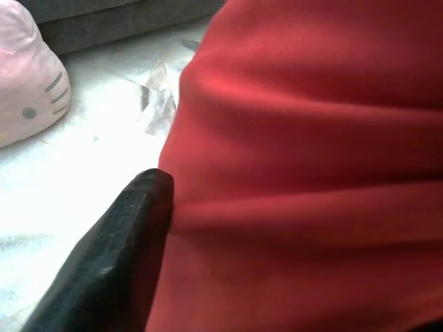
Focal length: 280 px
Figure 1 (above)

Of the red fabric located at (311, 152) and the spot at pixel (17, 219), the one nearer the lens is the red fabric located at (311, 152).
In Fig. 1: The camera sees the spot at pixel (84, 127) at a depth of 34.1 inches.
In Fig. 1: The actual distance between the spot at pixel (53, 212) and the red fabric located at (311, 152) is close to 33.6 inches.
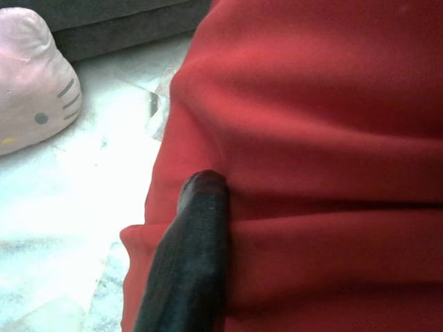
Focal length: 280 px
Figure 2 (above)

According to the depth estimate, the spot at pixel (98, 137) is 34.1 inches from the camera.
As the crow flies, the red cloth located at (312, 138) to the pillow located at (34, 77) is 31.6 inches.
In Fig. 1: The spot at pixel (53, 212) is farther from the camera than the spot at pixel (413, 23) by 26.9 inches.
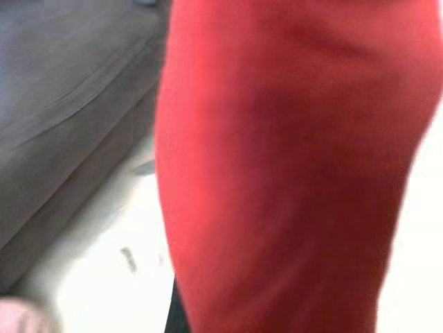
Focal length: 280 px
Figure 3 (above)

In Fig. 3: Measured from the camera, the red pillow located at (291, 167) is 2.7 inches away.
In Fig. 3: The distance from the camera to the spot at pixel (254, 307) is 2.6 inches.
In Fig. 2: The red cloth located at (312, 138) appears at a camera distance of 2.6 inches.
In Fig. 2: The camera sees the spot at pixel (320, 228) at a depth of 2.5 inches.
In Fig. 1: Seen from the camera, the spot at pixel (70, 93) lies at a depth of 33.5 inches.
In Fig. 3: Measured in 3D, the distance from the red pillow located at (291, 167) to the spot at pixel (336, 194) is 0.5 inches.
